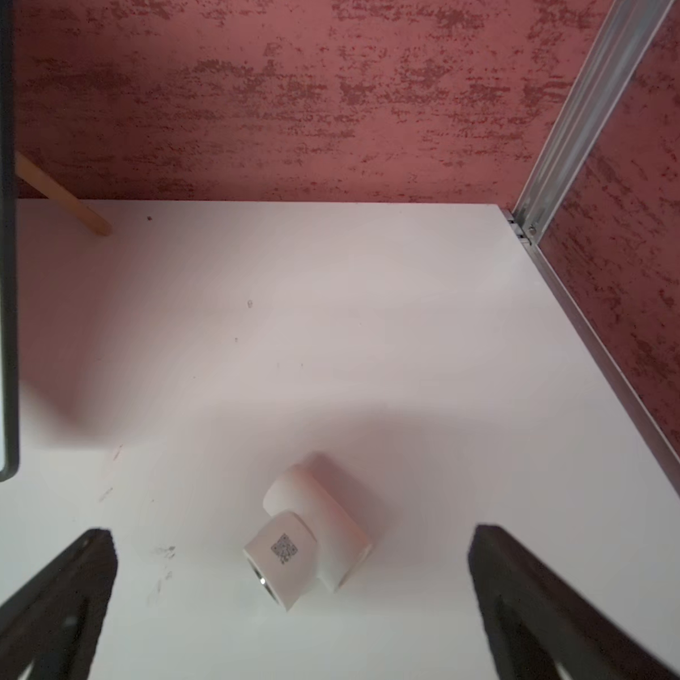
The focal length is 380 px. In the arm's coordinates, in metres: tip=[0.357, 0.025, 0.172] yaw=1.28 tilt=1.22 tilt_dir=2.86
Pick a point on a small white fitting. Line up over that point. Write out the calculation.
Small white fitting: at (303, 547)
Going straight down, the gripper lands at: (290, 643)
Offset right in the image ≈ 0.006 m
Offset up in the image ≈ 0.034 m
Image right, in the arm's axes = (cos(yaw), sin(yaw)) = (cos(1.28), sin(1.28)) = (0.287, 0.958)
Image up, in the arm's axes = (-sin(yaw), cos(yaw)) = (-0.958, 0.287)
Move = offset right · image right + offset up · image up = 0.006 · (0.287, 0.958) + 0.034 · (-0.958, 0.287) = (-0.031, 0.016) m
Goal = tip + move = (0.357, 0.025) + (-0.031, 0.016) = (0.326, 0.041) m
Distance to move = √((-0.031)² + 0.016²) = 0.035 m
Already lined up (within 0.02 m)? 0.035 ≥ 0.02, so no
